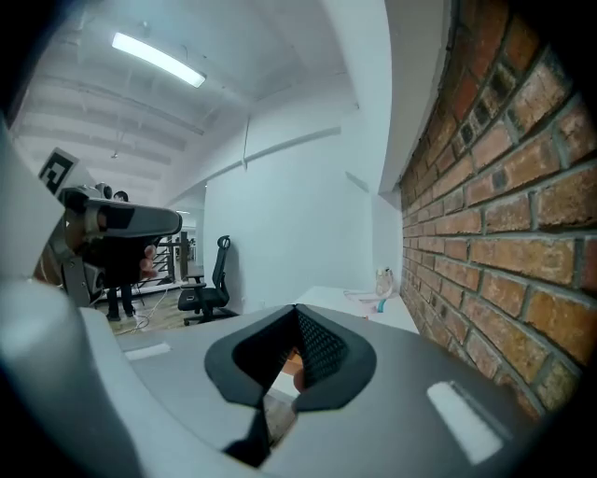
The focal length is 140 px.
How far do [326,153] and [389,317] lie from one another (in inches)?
52.24

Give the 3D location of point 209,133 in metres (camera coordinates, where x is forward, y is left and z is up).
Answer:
(2.174, 1.761, 2.048)

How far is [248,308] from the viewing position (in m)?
1.600

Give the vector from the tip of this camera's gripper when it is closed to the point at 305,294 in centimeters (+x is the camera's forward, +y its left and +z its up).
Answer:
(77.1, -6.1, -33.1)

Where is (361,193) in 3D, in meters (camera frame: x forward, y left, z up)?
(1.049, -0.518, 0.341)

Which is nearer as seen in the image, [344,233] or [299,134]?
[344,233]

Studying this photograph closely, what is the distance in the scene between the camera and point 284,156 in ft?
4.567

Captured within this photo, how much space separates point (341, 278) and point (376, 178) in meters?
0.793

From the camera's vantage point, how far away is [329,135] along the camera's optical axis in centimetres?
116.6

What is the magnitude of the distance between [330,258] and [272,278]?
25.92 inches

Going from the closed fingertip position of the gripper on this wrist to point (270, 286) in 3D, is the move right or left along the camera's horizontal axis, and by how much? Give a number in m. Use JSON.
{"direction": "left", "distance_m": 0.285}

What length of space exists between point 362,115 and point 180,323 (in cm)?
304.0

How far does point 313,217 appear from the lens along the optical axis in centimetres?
123.0

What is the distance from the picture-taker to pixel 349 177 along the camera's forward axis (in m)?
1.062

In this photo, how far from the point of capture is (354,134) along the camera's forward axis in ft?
3.093

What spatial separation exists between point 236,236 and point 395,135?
69.62 inches

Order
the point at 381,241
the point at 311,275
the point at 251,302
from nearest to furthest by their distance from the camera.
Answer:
the point at 381,241 → the point at 311,275 → the point at 251,302

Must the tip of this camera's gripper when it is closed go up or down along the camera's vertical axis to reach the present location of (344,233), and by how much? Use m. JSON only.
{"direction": "up", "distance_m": 0.070}

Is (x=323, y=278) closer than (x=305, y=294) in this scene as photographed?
No

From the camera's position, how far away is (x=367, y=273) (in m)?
1.007

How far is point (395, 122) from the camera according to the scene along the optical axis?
0.901 ft

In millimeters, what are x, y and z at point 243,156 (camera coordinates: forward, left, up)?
(1625, 695, 1039)

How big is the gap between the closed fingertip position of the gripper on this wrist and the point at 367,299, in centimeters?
81.6

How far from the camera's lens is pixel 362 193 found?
1.047 m

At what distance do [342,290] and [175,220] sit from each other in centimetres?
97.8

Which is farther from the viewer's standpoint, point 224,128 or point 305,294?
point 224,128

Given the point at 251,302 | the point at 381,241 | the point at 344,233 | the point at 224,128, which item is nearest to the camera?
the point at 381,241
